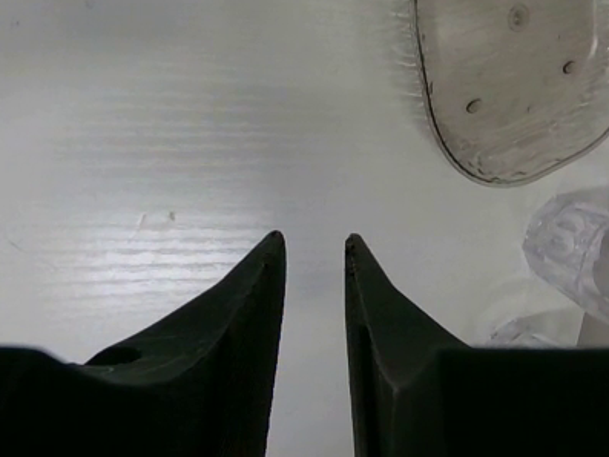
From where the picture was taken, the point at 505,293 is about 32.5 centimeters away.
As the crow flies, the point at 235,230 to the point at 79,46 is 8.9 centimeters.
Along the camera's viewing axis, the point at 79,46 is 19.2 centimeters out.
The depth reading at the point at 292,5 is 21.7 centimeters.
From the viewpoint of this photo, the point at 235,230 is 24.0 centimeters away.
